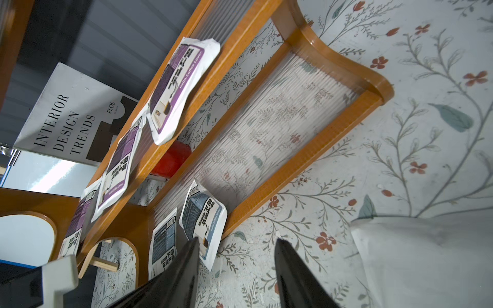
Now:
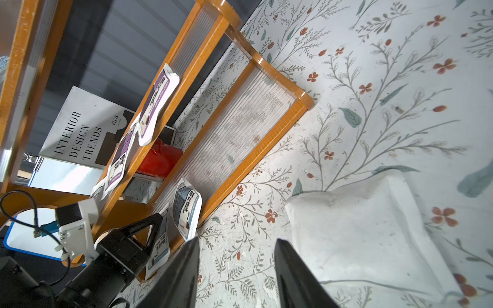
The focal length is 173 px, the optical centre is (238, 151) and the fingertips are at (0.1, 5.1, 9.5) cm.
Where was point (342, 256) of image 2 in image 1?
out of view
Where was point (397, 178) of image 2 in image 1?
out of view
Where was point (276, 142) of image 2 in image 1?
[331, 145]
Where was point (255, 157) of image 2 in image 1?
[302, 164]
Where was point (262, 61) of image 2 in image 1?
[316, 40]
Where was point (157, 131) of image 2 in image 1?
[181, 124]
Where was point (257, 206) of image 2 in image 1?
[302, 226]
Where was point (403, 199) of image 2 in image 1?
out of view
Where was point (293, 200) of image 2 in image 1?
[364, 226]
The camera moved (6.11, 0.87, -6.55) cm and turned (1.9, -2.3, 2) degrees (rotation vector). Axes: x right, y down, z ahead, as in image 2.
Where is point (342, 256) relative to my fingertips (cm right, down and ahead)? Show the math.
In image 1: out of view, so can't triangulate
Depth by eye ≈ 17.7 cm
Right of the camera ≈ 10.7 cm
Down from the camera ≈ 10.1 cm
Offset = (right, down, depth) - fingertips = (10.7, 10.1, 17.7) - (0.1, 5.1, 9.5) = (10.6, 5.0, 8.2) cm
Would closing now pinch that exact spot? no
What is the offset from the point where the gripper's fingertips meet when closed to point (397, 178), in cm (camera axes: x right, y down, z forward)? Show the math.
In image 1: out of view, so can't triangulate
Depth by eye ≈ 16.3 cm
Right of the camera = (x - centre x) * depth / focal length = (397 - 238) * 16.3 / 173 = 15.0 cm
Down from the camera = (y - centre y) * depth / focal length = (178 - 151) * 16.3 / 173 = 2.5 cm
Offset = (right, down, depth) - fingertips = (15.0, 2.5, 16.3) - (0.1, 5.1, 9.5) = (14.9, -2.6, 6.8) cm
Would closing now pinch that exact spot? no
